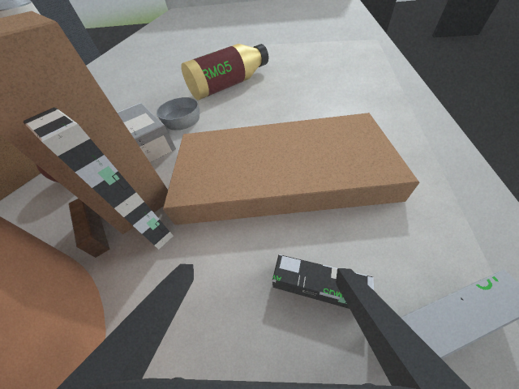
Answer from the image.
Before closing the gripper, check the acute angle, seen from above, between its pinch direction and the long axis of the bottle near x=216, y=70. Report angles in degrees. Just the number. 38
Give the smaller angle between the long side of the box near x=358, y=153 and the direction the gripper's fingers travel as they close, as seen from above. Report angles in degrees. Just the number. 5
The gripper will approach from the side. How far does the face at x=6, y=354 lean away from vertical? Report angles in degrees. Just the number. 2
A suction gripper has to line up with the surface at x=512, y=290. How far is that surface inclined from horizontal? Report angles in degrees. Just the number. 0
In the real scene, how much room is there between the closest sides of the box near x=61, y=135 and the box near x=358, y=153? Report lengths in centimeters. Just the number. 0.7
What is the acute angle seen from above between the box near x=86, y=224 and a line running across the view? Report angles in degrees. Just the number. 53
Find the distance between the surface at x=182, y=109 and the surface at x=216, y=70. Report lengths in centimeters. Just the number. 7.4
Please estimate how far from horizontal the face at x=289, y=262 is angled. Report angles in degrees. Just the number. 1
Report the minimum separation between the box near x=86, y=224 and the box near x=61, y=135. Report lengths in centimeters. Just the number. 2.6
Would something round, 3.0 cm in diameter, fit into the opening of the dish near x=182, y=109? yes
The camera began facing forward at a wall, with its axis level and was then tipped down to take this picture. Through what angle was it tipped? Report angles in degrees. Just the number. 51
